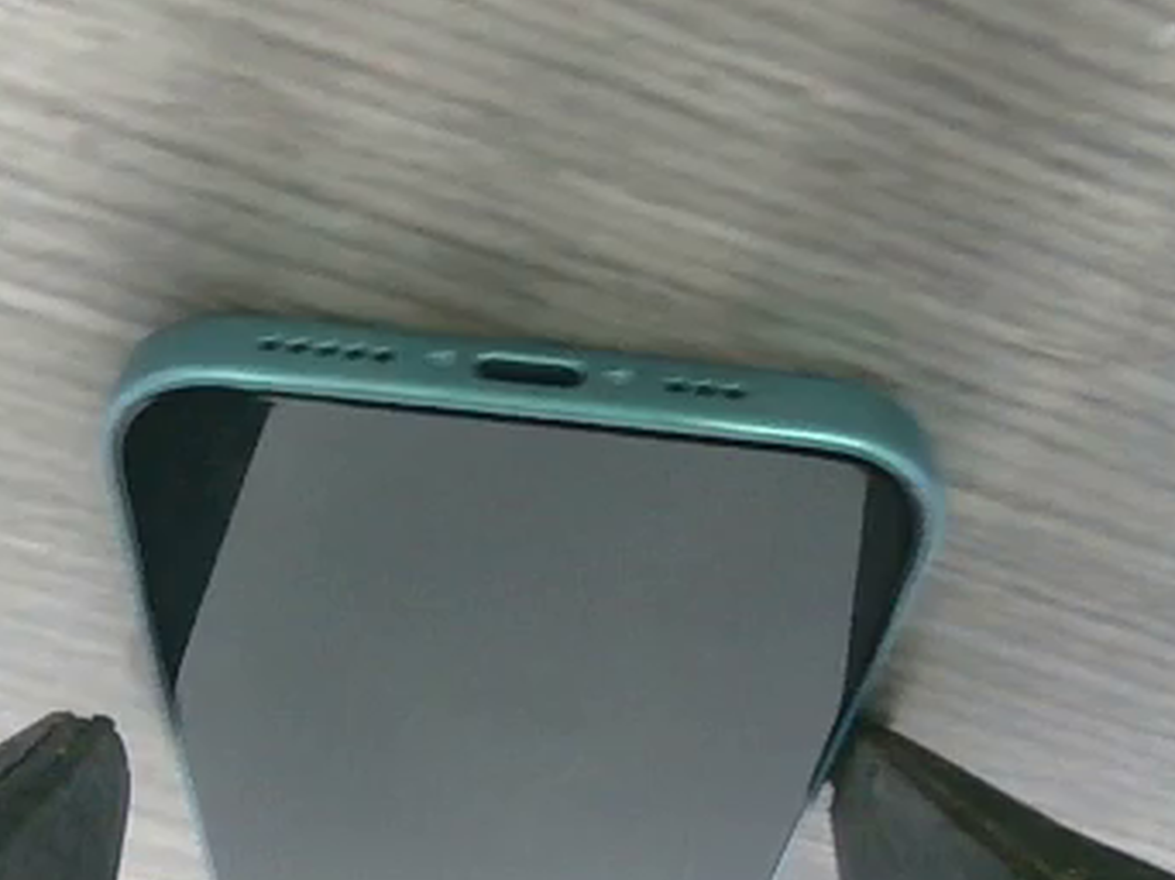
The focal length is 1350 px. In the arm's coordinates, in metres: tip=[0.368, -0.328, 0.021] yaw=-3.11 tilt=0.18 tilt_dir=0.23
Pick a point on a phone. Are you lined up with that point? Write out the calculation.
Phone: pixel (517, 620)
Where the gripper would land: (477, 743)
Gap right in the image ≈ 0.004 m
Gap up in the image ≈ 0.023 m
Image right, in the arm's axes = (cos(yaw), sin(yaw)) = (cos(-3.11), sin(-3.11)) = (-1.000, -0.032)
Image up, in the arm's axes = (-sin(yaw), cos(yaw)) = (0.032, -1.000)
Move = gap right * image right + gap up * image up = 0.004 * (-1.000, -0.032) + 0.023 * (0.032, -1.000) = (-0.003, -0.023) m
Goal = tip + move = (0.368, -0.328) + (-0.003, -0.023) = (0.365, -0.351) m
Distance to move = sqrt((-0.003)^2 + (-0.023)^2) = 0.023 m
Lined up (within 0.02 m)? 0.023 >= 0.02, so no
